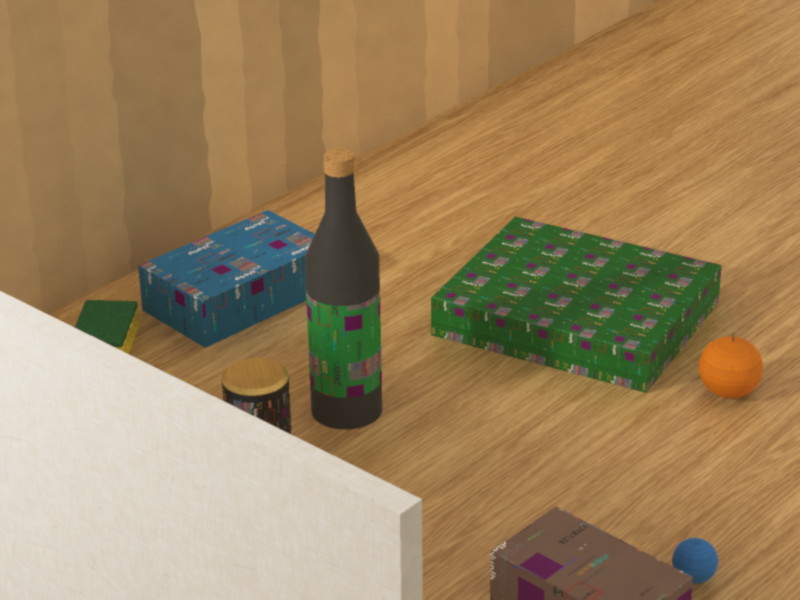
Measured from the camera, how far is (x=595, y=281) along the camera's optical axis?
7.446 feet

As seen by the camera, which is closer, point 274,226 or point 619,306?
point 619,306

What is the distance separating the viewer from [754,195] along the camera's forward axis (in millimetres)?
2556

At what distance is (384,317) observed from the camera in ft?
7.565

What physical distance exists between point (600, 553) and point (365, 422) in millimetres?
375

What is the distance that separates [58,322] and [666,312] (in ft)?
3.216

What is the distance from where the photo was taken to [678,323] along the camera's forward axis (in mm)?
2204

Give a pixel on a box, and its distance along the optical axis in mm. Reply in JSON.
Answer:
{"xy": [228, 278], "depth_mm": 2265}

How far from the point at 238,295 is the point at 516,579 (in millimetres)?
585

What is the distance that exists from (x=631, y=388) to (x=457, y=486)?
260 mm

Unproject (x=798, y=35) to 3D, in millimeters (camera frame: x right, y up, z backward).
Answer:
(594, 394, -3000)

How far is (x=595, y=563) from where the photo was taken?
71.28 inches

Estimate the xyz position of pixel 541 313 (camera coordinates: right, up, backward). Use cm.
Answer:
(15.5, -1.5, -221.0)

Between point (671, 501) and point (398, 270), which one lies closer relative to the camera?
point (671, 501)

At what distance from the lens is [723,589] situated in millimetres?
1871

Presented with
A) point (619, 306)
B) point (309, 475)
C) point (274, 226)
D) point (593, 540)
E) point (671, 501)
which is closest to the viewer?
point (309, 475)

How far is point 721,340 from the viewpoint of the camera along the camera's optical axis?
213.7 centimetres

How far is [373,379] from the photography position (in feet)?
6.870
